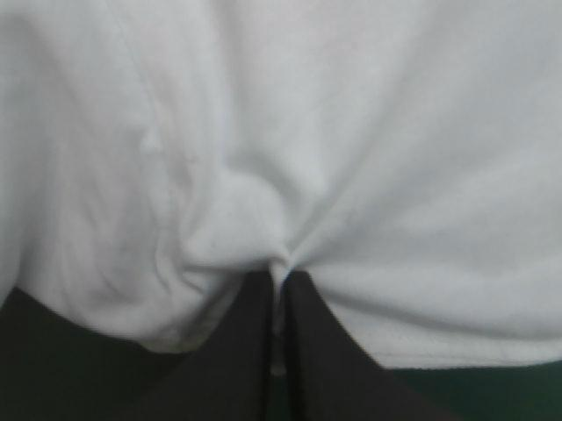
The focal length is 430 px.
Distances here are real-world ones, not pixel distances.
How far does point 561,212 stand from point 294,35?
0.275ft

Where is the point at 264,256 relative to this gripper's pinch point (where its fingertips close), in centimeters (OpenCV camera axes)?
(-0.5, -1.4, -0.6)

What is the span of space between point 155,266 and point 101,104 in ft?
0.15

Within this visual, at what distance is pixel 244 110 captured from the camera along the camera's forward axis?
4.27 inches

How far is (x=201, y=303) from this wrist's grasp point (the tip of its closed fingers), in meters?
0.02

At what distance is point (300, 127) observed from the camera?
108 millimetres

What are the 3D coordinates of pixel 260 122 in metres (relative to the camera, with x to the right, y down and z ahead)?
(-0.004, -0.017, 0.108)

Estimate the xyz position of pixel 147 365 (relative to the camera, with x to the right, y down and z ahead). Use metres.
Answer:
(-0.038, 0.052, 0.130)

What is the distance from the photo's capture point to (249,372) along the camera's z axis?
0.234 feet

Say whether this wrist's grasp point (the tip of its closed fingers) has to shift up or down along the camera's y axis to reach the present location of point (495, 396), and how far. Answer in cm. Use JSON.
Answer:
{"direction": "down", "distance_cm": 3.1}

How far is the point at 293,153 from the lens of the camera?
109mm

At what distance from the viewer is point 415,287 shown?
11.8cm

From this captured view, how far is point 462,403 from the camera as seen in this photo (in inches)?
5.21

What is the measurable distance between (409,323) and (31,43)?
0.12 meters

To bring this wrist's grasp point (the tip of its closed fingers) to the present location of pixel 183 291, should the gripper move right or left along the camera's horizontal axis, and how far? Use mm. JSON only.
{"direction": "left", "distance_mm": 28}

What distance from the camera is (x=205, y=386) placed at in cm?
6.7

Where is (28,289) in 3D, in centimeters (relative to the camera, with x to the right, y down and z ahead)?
(-7.1, 2.9, 12.4)

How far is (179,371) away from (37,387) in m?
0.09

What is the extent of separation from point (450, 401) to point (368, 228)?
6.3 cm

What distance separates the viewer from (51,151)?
11.6cm

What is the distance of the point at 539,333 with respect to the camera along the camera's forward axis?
0.403 ft
